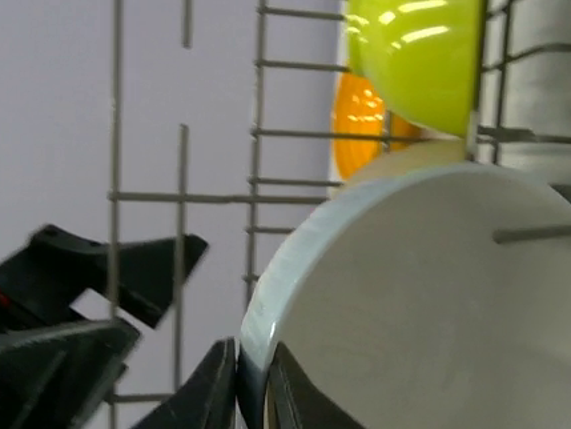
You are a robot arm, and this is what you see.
The camera is separated from the spot at (x=149, y=61) by 64.6 centimetres.
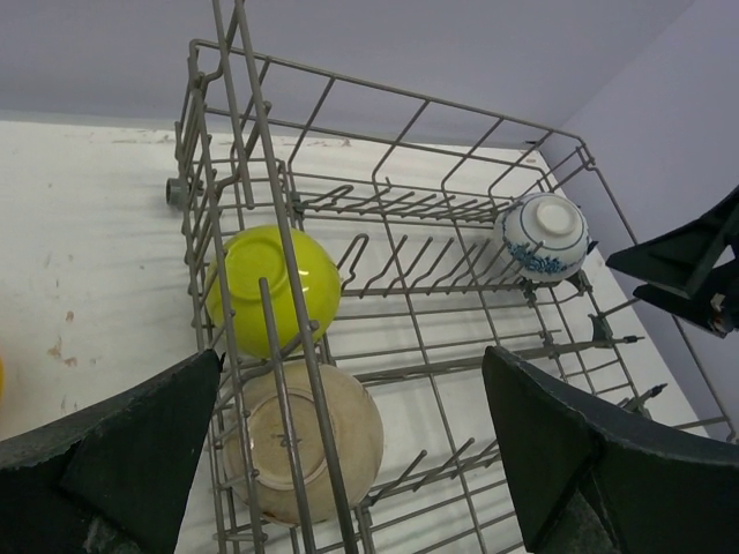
The camera is separated from the spot at (x=576, y=342) by 59.7 centimetres.
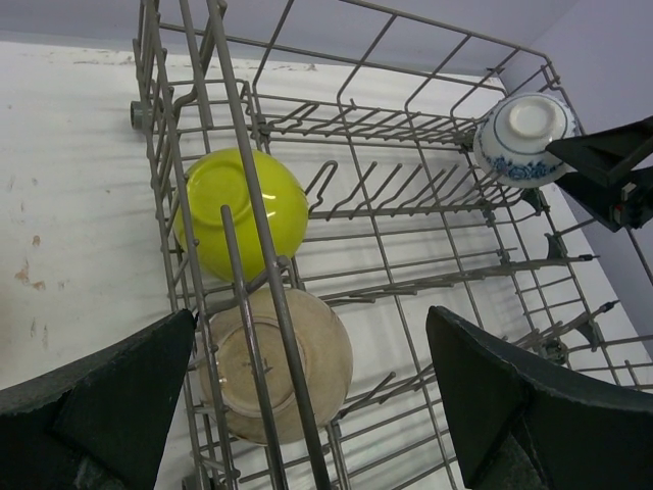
The camera is separated from the spot at (x=626, y=273) by 70.9 centimetres.
